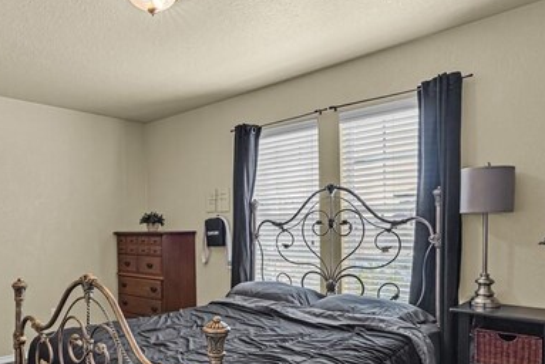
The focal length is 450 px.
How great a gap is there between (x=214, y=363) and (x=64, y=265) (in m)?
3.90

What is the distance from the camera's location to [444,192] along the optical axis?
3.19 m

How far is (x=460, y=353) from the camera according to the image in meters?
2.76

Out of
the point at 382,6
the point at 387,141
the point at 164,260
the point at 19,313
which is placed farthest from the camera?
the point at 164,260

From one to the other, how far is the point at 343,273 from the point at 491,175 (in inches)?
53.9

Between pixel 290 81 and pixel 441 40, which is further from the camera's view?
pixel 290 81

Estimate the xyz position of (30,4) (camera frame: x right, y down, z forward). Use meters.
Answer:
(-1.43, -1.04, 2.56)

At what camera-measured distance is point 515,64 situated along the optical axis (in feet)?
10.3

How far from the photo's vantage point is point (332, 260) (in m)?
3.82

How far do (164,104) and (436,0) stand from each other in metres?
2.88

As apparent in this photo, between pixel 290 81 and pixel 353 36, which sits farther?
pixel 290 81

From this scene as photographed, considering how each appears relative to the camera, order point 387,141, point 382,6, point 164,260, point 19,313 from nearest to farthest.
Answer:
point 19,313 → point 382,6 → point 387,141 → point 164,260

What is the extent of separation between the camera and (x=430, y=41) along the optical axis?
3.47 metres

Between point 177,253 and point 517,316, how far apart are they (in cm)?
310

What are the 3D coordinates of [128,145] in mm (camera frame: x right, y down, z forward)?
(-1822, -456, 5495)

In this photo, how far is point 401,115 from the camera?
358 centimetres

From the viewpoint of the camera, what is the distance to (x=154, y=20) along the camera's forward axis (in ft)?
9.49

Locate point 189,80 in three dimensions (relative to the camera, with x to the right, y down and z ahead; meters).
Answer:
(-0.77, -0.91, 4.09)

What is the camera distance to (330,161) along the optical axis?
3.91m

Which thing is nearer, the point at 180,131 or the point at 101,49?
the point at 101,49

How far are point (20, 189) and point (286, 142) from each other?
2.75 m

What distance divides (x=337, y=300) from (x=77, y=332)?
6.14 feet

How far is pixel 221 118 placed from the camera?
15.8ft
